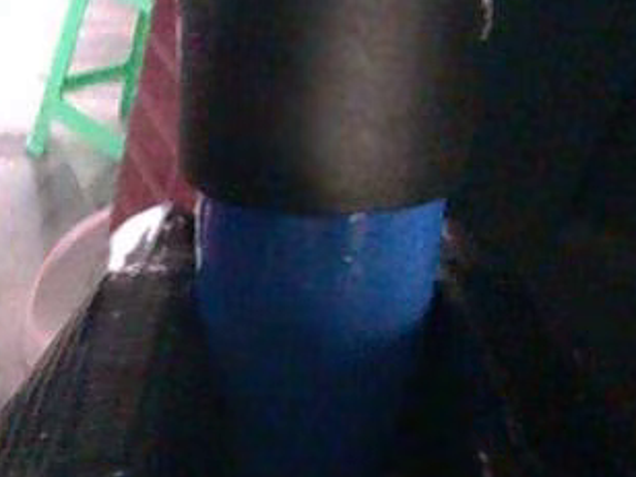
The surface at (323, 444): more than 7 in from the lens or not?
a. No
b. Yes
a

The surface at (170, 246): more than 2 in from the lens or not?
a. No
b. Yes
b

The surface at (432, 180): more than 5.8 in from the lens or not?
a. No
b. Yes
a

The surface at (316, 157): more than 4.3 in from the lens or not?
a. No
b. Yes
a

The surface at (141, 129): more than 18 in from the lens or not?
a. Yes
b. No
a

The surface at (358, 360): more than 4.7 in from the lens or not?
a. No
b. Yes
a

